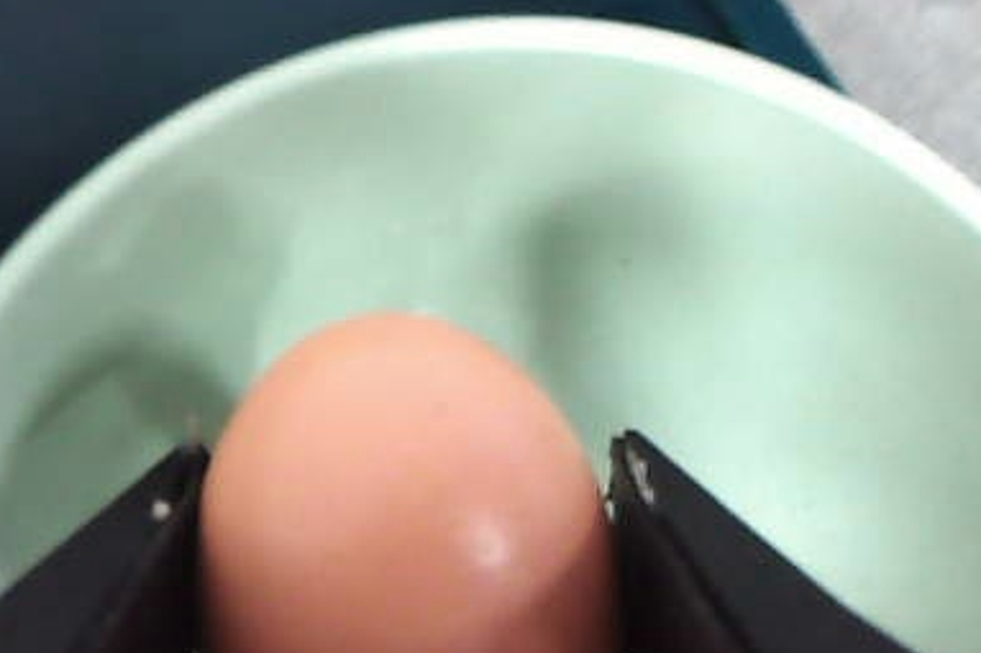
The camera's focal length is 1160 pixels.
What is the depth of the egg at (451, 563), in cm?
10.7
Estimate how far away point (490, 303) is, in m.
0.169
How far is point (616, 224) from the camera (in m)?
0.155
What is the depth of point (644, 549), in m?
0.105
